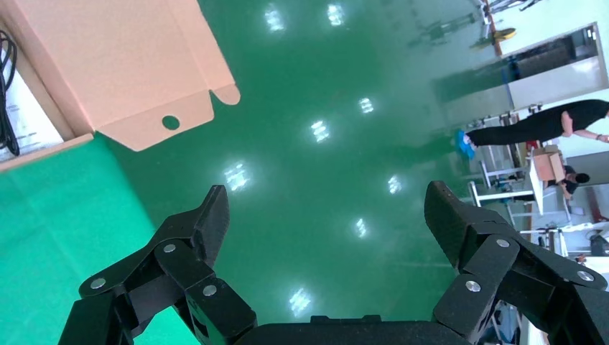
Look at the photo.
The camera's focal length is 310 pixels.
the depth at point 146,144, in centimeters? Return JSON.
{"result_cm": 39.7}
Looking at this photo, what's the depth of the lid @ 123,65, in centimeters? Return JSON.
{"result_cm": 38.9}
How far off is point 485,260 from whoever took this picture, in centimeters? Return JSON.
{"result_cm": 9.0}
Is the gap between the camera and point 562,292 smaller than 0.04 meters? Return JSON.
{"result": false}
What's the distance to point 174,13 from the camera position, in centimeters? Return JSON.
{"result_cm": 45.3}
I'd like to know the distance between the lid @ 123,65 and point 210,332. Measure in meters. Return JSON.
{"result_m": 0.416}
